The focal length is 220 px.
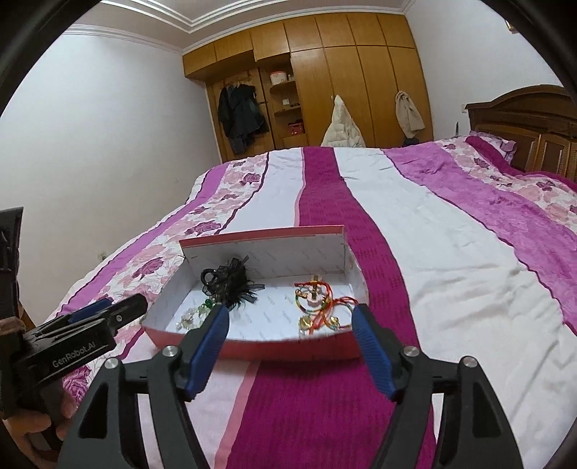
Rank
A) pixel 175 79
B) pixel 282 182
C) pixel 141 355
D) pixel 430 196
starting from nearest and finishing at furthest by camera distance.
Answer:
pixel 141 355 → pixel 430 196 → pixel 282 182 → pixel 175 79

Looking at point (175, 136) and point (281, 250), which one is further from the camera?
point (175, 136)

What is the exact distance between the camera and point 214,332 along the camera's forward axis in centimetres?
9.0

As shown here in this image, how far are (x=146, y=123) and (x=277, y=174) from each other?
68.18 inches

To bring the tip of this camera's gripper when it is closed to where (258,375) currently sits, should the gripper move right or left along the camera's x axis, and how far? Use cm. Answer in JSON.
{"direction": "left", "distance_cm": 3.3}

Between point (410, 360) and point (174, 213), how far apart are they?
1058mm

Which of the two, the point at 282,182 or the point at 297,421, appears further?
the point at 282,182

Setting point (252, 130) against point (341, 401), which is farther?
point (252, 130)

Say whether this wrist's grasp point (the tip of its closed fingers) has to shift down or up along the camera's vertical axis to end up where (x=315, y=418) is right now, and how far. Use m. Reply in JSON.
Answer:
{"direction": "down", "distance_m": 0.112}

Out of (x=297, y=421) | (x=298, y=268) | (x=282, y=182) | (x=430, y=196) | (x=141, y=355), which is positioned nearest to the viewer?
(x=297, y=421)

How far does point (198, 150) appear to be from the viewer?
2.549m

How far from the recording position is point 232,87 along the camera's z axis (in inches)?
97.74

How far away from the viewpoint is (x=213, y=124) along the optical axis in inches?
111.76

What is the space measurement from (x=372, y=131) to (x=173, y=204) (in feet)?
7.791

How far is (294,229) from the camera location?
31.1 centimetres

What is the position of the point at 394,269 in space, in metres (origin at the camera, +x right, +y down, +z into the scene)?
(0.162, 0.029, 0.311)

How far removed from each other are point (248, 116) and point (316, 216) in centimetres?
275.2

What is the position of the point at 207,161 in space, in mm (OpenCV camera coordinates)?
(-1128, -1242, 2769)

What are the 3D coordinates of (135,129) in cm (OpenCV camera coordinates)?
(-145.6, -115.3, 149.4)

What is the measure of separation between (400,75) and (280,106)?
1.655 metres

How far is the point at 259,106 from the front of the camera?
261.3cm

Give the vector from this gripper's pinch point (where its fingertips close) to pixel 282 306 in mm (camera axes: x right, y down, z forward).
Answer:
(-10, 40, 166)

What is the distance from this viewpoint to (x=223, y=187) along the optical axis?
1.077 meters

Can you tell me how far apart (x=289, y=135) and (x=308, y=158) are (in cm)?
190.0

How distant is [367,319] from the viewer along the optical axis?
0.095 metres

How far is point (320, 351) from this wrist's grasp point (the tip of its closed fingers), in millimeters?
98

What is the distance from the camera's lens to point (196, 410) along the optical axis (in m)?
0.168
